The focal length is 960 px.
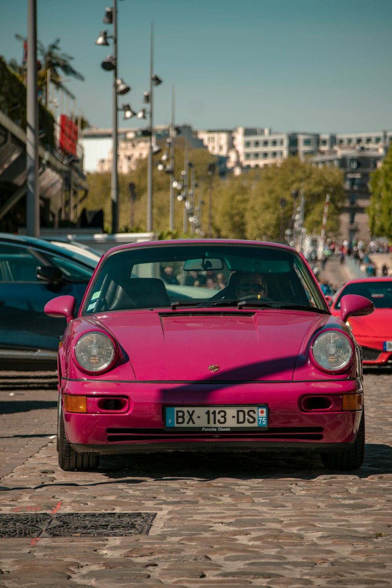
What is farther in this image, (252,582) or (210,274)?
(210,274)

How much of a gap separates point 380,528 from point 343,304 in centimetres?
229

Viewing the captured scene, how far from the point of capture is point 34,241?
1128 cm

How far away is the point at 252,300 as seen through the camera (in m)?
6.23

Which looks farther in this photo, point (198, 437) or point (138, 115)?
point (138, 115)

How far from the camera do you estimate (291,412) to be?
5.36m

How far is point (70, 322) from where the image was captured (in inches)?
243

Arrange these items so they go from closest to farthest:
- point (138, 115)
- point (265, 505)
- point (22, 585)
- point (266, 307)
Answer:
point (22, 585) → point (265, 505) → point (266, 307) → point (138, 115)

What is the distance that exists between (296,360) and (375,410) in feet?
13.9

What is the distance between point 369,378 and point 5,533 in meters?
9.93

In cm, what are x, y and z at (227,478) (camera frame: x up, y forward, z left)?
(-108, 564, -19)

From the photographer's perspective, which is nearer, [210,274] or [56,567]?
[56,567]

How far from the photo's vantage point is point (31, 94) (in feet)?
58.3

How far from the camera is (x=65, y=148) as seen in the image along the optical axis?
62469 mm

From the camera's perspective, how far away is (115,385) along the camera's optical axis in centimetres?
539

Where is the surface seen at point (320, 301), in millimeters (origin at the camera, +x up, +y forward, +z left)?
(-50, 6344, -818)

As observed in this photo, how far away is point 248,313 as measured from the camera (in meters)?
6.01

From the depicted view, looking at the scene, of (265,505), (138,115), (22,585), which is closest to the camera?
(22,585)

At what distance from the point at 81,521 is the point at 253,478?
4.69 ft

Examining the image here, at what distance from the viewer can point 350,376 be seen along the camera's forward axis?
5.50 meters

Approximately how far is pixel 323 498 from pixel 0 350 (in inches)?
238

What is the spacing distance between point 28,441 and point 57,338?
321 cm

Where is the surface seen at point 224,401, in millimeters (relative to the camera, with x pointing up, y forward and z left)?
(-597, 5316, -155)
